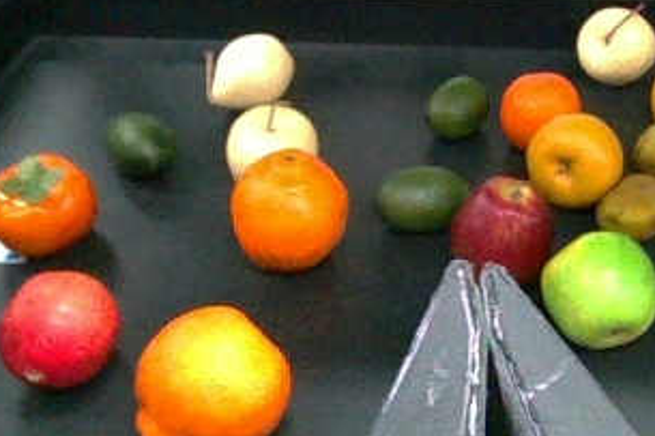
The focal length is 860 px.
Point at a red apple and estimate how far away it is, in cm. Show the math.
Pixel: (63, 321)
Endpoints: (57, 271), (57, 387)
Size in pixels = 387 - 271 = 116 px
Real size ~ 7.8 cm
Depth = focal length * real size / size in pixels = 860 * 7.8 / 116 = 57.8 cm
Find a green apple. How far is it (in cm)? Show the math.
Pixel: (602, 293)
Endpoints: (575, 239), (627, 342)
Size in pixels = sqrt((627 - 575)**2 + (342 - 239)**2) = 115 px
Real size ~ 8.1 cm
Depth = focal length * real size / size in pixels = 860 * 8.1 / 115 = 60.6 cm
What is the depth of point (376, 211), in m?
0.772
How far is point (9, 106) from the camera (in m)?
0.933
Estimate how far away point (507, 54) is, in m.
1.028
